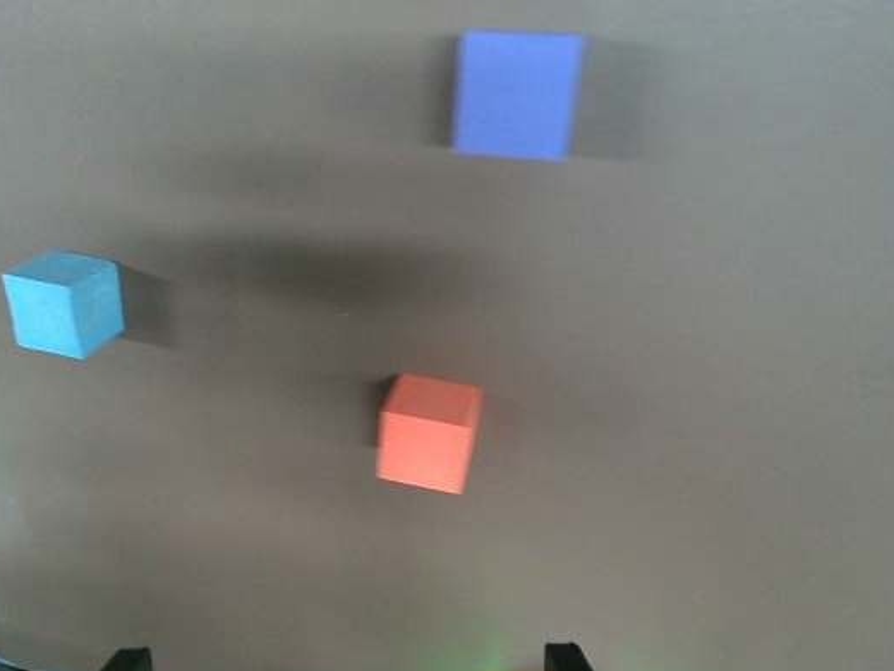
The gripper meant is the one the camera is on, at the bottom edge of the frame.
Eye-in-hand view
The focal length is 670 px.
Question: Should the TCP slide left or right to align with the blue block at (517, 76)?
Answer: Right, judging by the image.

